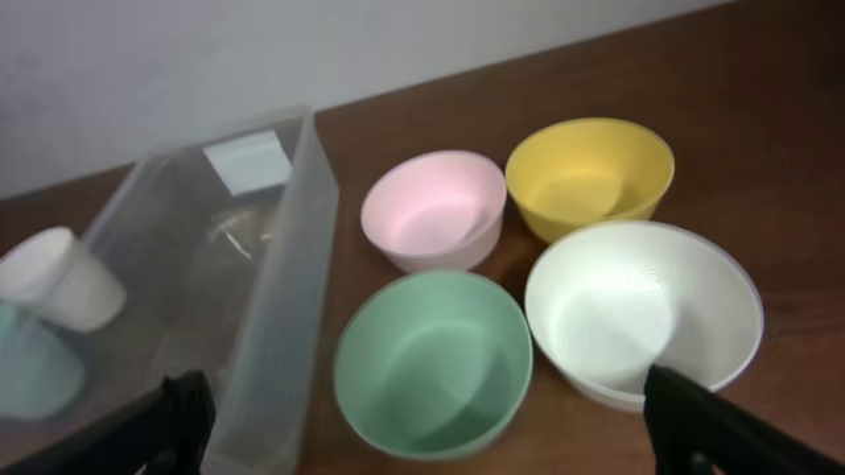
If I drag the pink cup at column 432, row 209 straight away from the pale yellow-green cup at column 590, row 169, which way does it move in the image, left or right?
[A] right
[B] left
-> [B] left
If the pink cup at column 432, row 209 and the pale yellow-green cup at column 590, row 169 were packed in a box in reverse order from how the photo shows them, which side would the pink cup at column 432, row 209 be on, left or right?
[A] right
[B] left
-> [A] right
